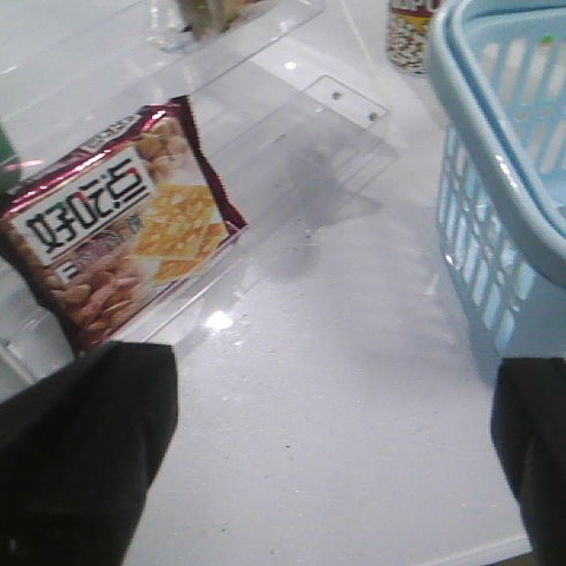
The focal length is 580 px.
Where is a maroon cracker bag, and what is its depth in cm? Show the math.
Position in the image: (114, 225)
Edges: (28, 284), (211, 166)
Size in pixels = √((211 - 28)² + (284 - 166)²) = 218 px
Actual size ≈ 13.8 cm
Depth = focal length · actual size / size in pixels = 580 · 13.8 / 218 = 36.7 cm
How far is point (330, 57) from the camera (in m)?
0.61
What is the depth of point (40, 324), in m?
0.41
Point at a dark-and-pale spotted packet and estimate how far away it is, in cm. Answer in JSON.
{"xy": [414, 33], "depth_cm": 55.5}
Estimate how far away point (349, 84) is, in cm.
58.3
